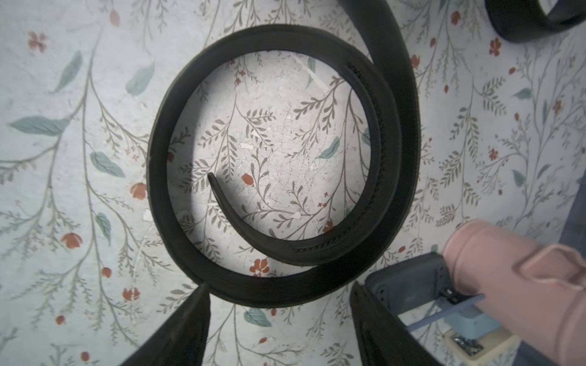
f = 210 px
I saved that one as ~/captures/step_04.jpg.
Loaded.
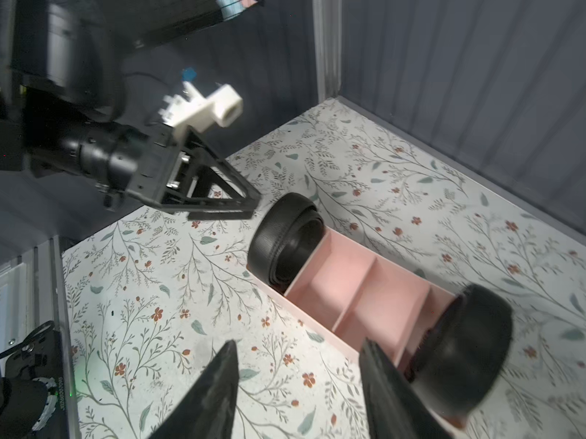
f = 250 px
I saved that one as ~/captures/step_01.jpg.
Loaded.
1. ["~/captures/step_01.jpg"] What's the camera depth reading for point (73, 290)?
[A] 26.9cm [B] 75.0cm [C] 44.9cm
[C] 44.9cm
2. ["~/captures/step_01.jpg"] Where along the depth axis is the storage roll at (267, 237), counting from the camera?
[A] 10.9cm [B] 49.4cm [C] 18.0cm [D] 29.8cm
[D] 29.8cm
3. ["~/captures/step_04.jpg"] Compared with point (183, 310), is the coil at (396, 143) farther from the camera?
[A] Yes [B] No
[A] Yes
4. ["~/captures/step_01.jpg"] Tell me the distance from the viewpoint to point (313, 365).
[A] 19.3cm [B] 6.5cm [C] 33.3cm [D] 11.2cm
[C] 33.3cm
